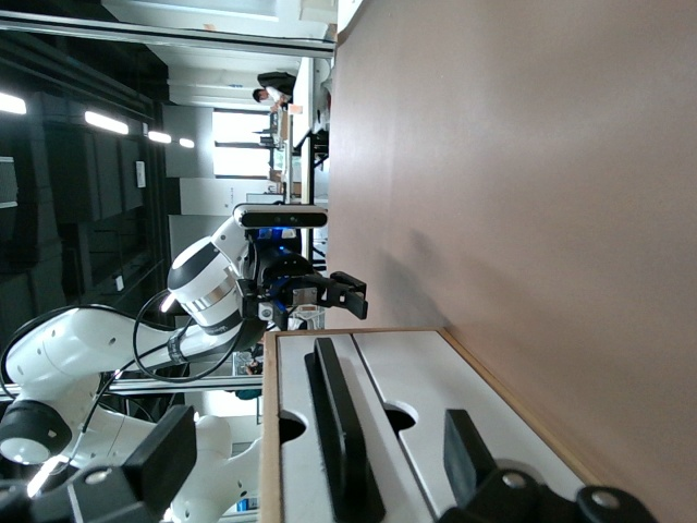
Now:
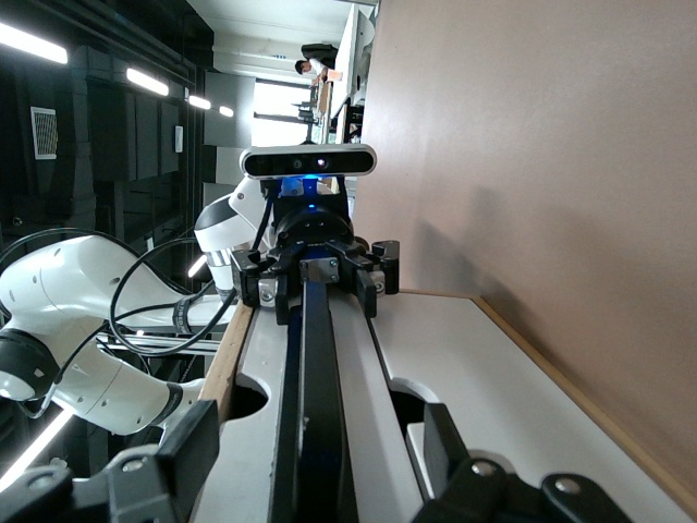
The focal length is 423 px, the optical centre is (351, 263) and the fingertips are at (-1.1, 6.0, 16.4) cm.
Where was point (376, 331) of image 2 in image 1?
[368, 366]
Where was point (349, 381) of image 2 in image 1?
[356, 406]
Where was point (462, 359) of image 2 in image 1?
[431, 381]
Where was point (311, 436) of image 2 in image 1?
[349, 442]
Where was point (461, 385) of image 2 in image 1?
[432, 400]
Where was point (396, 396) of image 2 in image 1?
[389, 412]
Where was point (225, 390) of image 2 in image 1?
[277, 423]
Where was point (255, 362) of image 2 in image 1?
[290, 401]
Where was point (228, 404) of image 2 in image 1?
[280, 432]
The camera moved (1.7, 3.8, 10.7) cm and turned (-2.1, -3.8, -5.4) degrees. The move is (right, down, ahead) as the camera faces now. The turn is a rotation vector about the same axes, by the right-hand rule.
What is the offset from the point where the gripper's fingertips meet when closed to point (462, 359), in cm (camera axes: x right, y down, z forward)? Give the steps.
Same point in image 1: (431, 381)
Lens distortion: small, but the point shifts too little to triangulate reliably
Depth by eye ≈ 25.5 cm
Right of the camera = (x - centre x) × depth / focal length = (462 - 351) × 25.5 / 423 = 6.7 cm
Down from the camera = (y - centre y) × depth / focal length = (359 - 263) × 25.5 / 423 = 5.8 cm
Offset = (right, down, depth) - fingertips = (6.7, 5.8, 25.5) - (-1.1, 6.0, 16.4) = (7.8, -0.2, 9.1) cm
Between the fingers? no
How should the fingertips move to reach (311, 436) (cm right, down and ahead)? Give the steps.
Same point in image 1: (349, 442)
Lens distortion: small
Without the rotation = (349, 442) rotated by (2.1, 3.8, 5.4) degrees = (361, 424)
Shift in x = 361 - 311 = 50 px
Pixels from centre = 361 - 351 = 10 px
Depth = (focal length × move right - pixels from centre × move ahead) / shift = (423 × 1.7 - 10 × 10.7) / 50 = (719.1 - 107) / 50 = 612.1 / 50 = 12.2 cm
Right of the camera = (x - centre x) × depth / focal length = (311 - 351) × 12.2 / 423 = -1.2 cm
Down from the camera = (y - centre y) × depth / focal length = (436 - 263) × 12.2 / 423 = 5.0 cm
Offset = (right, down, depth) - fingertips = (-1.2, 5.0, 12.2) - (-1.1, 6.0, 16.4) = (-0.1, -1.0, -4.2) cm
Between the fingers? maybe
